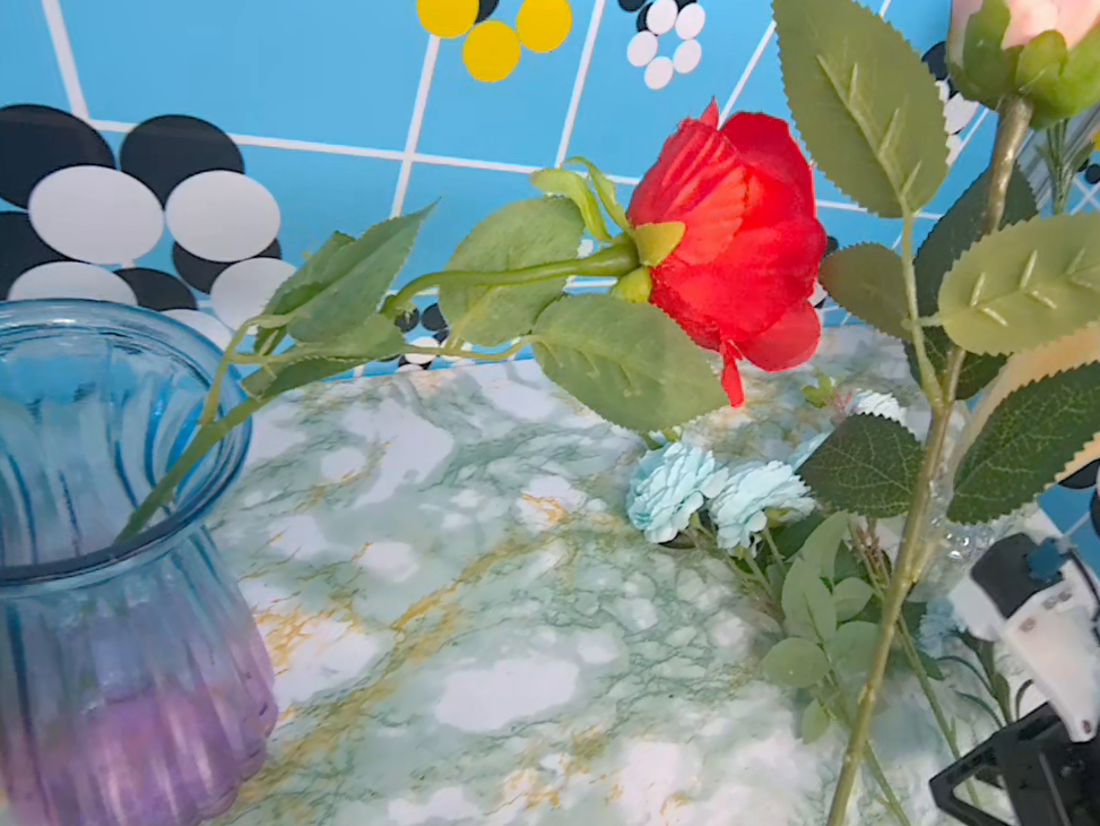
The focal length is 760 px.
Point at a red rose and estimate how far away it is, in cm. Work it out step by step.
Location: (734, 257)
Endpoints: (651, 275), (823, 227)
Span in pixels = √((823 − 651)² + (275 − 227)²) = 179 px
Actual span ≈ 5.0 cm
Depth = focal length × actual span / span in pixels = 760 × 5.0 / 179 = 21.2 cm
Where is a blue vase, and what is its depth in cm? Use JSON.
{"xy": [62, 573], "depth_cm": 20.0}
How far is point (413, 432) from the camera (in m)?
0.542
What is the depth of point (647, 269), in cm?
22.0
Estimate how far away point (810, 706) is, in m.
0.502
